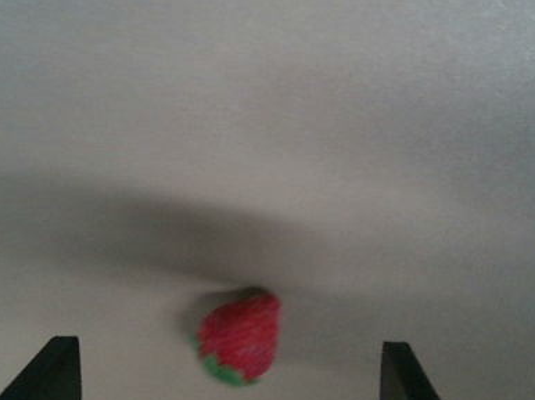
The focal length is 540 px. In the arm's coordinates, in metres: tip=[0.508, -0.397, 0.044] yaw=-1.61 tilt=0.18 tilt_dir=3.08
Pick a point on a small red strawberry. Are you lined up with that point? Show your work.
Small red strawberry: pixel (237, 337)
Going straight down, the gripper lands at: (238, 303)
Gap right in the picture ≈ -0.001 m
Gap up in the picture ≈ -0.010 m
Picture right, in the arm's axes = (cos(yaw), sin(yaw)) = (cos(-1.61), sin(-1.61)) = (-0.039, -0.999)
Picture up, in the arm's axes = (-sin(yaw), cos(yaw)) = (0.999, -0.039)
Move = gap right × picture right + gap up × picture up = -0.001 × (-0.039, -0.999) + (-0.010) × (0.999, -0.039) = (-0.010, 0.001) m
Target = tip + move = (0.508, -0.397) + (-0.010, 0.001) = (0.498, -0.396) m
Distance to move = √((-0.010)² + 0.001²) = 0.010 m
Lined up (within 0.02 m)? 0.010 < 0.02, so yes
